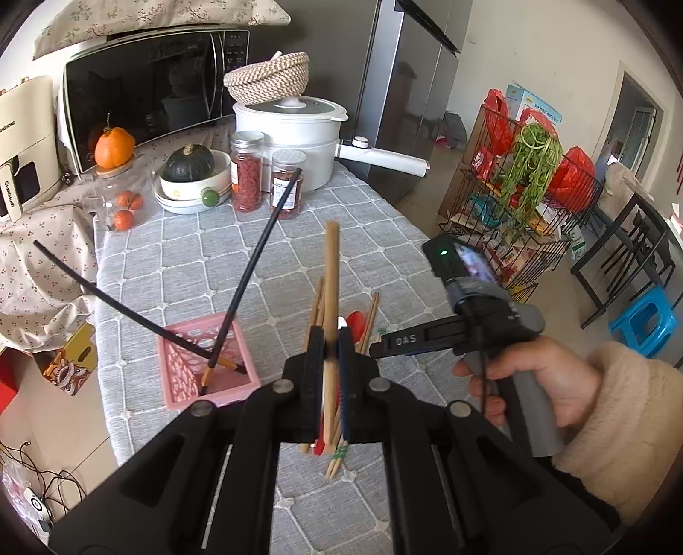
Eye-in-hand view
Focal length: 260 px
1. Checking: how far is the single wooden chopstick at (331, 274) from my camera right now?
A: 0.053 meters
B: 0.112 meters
B
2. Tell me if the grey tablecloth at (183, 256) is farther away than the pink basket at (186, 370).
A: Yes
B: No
A
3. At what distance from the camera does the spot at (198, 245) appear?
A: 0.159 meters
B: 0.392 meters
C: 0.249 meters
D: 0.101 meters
B
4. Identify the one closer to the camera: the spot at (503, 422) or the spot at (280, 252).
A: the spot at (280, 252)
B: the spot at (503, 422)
B
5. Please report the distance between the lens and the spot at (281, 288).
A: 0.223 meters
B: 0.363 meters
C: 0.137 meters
B
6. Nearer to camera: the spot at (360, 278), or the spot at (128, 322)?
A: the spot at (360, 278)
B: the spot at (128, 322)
B
